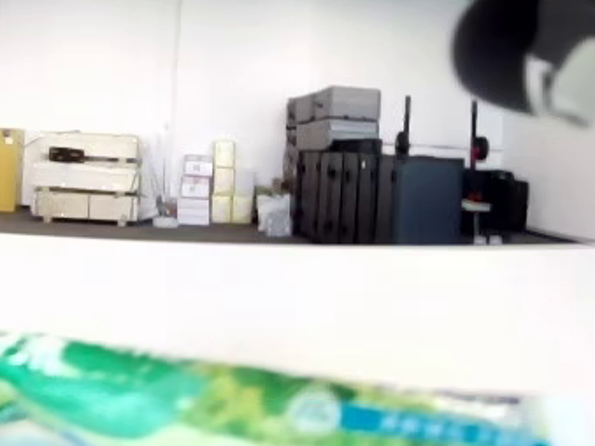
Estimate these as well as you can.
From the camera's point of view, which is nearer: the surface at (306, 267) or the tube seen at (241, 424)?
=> The tube seen at (241, 424).
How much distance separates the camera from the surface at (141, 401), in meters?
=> Approximately 0.129 meters.
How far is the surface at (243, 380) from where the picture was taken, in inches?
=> Approximately 5.4 inches.
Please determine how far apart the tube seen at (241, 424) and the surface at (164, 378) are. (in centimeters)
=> Approximately 1.7 centimeters.
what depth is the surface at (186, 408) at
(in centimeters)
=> Approximately 12.9 centimeters.
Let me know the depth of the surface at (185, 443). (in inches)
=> Approximately 5.0 inches.
